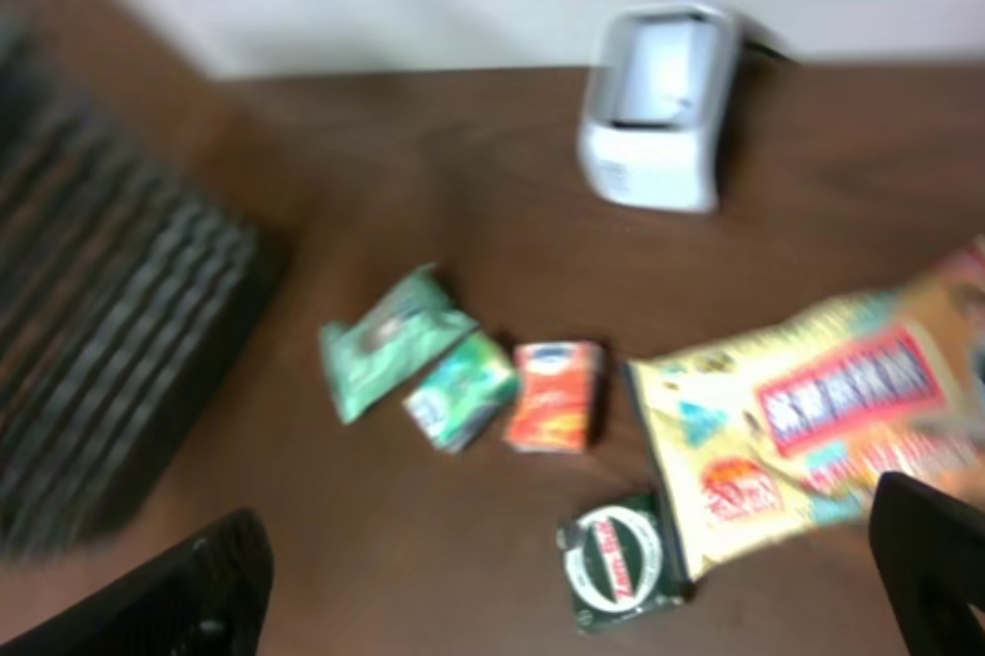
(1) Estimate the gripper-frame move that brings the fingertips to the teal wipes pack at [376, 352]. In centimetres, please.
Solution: Left 13.8 cm, then down 13.8 cm, then forward 33.6 cm
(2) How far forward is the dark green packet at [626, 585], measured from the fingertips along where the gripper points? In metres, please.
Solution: Roughly 0.161 m
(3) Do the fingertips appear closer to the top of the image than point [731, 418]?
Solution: No
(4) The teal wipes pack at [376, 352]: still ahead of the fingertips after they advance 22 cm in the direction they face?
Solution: Yes
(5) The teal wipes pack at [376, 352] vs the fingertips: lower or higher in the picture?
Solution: Higher
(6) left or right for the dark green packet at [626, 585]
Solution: Right
